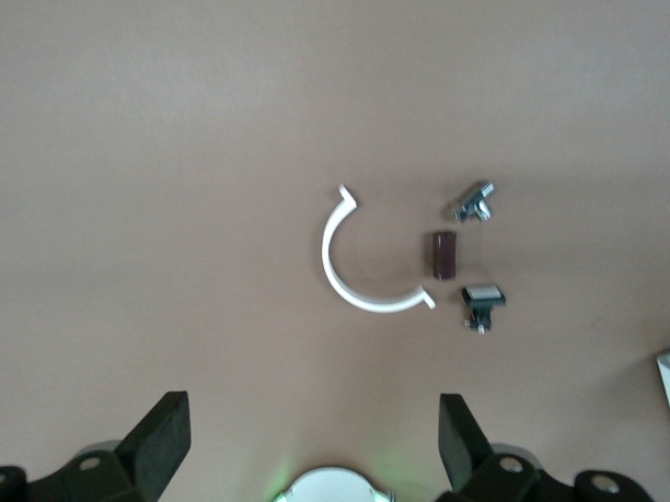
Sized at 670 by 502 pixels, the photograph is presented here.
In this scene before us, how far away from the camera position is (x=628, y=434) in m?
0.654

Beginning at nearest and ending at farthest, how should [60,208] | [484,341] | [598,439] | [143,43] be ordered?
[143,43]
[60,208]
[484,341]
[598,439]

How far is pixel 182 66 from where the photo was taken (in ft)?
1.642

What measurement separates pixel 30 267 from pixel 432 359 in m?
0.569

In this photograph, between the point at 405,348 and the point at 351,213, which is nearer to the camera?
the point at 351,213

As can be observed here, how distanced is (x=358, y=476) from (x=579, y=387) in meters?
0.366

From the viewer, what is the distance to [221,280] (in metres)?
0.576

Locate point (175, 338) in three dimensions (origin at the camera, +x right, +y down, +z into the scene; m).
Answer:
(-0.225, 0.124, 0.600)

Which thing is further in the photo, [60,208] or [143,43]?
[60,208]

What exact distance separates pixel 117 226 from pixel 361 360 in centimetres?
37.8

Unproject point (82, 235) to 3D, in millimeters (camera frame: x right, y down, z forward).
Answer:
(-330, -20, 557)

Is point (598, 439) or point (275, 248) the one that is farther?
point (598, 439)

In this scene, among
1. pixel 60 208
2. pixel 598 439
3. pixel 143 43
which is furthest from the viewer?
pixel 598 439

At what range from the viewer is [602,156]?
532 millimetres

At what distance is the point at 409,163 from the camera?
0.534m

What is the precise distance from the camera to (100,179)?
1.761ft

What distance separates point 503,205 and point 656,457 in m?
0.509

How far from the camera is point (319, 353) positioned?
0.608 metres

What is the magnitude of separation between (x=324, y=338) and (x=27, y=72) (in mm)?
490

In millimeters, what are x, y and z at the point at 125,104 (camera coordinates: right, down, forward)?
(-252, -176, 512)

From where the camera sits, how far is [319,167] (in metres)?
0.534

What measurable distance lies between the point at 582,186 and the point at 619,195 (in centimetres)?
5.2

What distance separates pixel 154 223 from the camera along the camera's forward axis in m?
0.553
